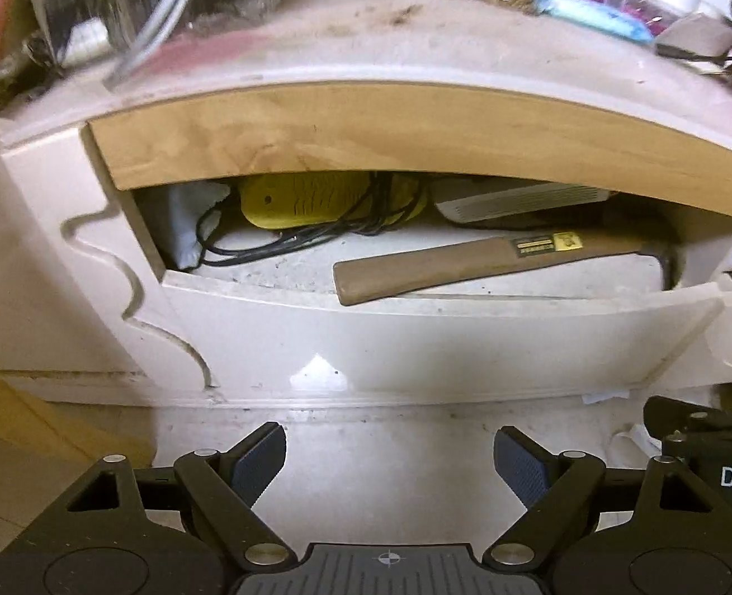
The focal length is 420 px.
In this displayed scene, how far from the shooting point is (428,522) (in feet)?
1.202

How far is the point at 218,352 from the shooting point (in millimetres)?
327

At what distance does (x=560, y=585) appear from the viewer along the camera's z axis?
1.79 inches

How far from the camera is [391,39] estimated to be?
18.8 centimetres

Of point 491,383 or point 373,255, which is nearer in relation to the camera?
point 373,255

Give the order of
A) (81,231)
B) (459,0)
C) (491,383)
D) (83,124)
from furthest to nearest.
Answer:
1. (491,383)
2. (459,0)
3. (81,231)
4. (83,124)

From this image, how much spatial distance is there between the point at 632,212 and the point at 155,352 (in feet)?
1.486

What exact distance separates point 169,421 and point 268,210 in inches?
11.57

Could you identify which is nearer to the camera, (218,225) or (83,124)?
(83,124)

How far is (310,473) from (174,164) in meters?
0.328

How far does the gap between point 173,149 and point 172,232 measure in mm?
118

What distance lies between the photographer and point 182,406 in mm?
435

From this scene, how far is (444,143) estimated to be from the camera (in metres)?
0.186

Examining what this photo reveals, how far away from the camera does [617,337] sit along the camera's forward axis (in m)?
0.311

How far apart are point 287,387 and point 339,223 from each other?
165 millimetres

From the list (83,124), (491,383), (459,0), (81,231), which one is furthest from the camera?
(491,383)

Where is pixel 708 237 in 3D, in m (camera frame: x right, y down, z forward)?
(0.295, -0.061, 0.269)

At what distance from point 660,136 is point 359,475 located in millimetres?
391

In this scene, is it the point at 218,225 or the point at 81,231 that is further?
the point at 218,225

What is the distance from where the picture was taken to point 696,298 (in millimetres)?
269

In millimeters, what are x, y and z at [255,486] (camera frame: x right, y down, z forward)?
(-33, 54, 109)

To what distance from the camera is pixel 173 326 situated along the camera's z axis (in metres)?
0.301

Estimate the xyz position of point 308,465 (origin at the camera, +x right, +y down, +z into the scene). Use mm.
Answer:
(-62, 173, 406)
